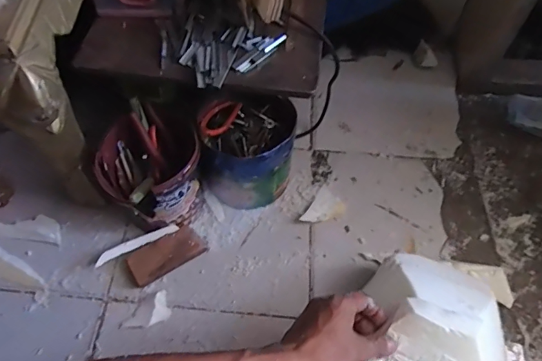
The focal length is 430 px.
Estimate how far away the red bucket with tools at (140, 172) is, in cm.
65.6
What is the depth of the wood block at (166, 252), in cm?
65.3
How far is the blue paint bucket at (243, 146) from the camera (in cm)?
68.8
